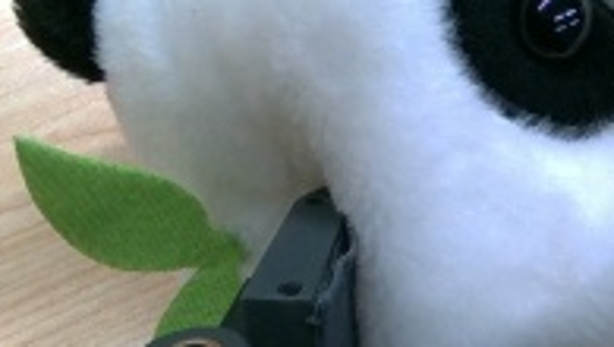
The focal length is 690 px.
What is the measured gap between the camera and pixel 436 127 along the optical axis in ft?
0.32

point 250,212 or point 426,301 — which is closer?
point 426,301

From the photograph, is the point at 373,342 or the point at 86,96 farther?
the point at 86,96

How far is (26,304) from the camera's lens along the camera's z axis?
0.16 meters

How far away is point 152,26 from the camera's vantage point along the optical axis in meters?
0.13

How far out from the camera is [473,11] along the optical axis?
0.310ft

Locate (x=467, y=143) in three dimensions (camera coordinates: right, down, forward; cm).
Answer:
(2.3, -0.4, 9.5)

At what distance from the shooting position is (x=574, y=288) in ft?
0.28

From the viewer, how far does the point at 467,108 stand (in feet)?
0.31

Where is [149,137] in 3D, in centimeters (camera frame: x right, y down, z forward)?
(-2.8, -0.6, 13.5)

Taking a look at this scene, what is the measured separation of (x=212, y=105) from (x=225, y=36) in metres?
0.01

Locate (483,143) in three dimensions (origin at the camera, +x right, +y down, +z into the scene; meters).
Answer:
(0.025, -0.004, 0.095)

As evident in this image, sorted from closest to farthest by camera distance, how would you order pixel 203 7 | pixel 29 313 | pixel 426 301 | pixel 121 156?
1. pixel 426 301
2. pixel 203 7
3. pixel 29 313
4. pixel 121 156

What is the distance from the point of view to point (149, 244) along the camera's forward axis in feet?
0.47

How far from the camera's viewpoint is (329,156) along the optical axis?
0.306ft

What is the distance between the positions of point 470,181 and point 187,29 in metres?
0.06

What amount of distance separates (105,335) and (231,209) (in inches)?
1.80

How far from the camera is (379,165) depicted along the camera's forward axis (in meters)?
0.09

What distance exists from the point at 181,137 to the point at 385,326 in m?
0.06

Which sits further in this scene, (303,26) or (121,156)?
(121,156)

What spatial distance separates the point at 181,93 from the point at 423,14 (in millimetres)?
50

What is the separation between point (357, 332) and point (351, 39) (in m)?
0.04

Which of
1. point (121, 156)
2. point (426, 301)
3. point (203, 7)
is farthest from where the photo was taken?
point (121, 156)
